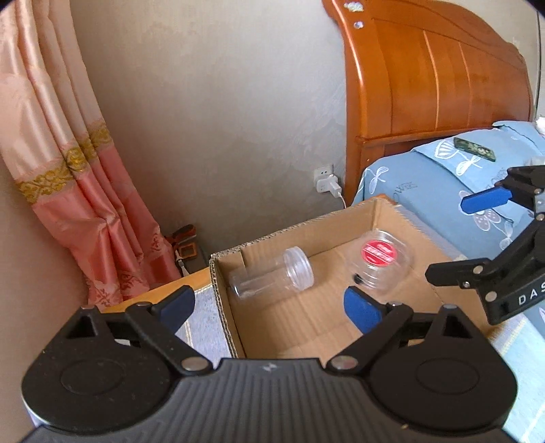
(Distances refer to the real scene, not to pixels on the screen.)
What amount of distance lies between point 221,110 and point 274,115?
176 millimetres

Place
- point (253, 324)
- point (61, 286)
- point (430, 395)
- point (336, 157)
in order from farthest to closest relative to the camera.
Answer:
1. point (336, 157)
2. point (61, 286)
3. point (253, 324)
4. point (430, 395)

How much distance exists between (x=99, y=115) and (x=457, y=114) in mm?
1210

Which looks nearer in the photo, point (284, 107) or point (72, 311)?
point (72, 311)

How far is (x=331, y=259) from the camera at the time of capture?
0.347 meters

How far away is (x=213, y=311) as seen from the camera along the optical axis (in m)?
0.318

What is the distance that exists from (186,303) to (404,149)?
2.884 ft

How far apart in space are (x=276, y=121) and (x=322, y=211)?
18.20 inches

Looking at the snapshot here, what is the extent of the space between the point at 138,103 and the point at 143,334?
0.754 meters

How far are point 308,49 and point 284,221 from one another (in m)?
0.682

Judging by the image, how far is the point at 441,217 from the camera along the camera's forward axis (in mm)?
534

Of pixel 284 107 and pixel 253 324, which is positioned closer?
pixel 253 324

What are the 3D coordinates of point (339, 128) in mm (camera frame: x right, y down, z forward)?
(261, -379, 873)

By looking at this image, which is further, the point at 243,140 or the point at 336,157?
the point at 336,157

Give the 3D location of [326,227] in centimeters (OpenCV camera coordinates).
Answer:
(7.6, -0.2, 33.3)

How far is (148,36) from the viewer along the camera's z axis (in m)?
0.495

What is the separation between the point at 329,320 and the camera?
0.276 m

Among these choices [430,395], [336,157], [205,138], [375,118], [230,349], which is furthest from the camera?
[336,157]

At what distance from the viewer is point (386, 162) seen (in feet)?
2.401

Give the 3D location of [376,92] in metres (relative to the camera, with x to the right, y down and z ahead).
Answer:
(0.318, -0.404, 0.624)

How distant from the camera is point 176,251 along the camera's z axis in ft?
2.752

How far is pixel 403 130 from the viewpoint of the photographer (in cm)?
71.6

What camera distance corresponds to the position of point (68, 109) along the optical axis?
33.8 centimetres
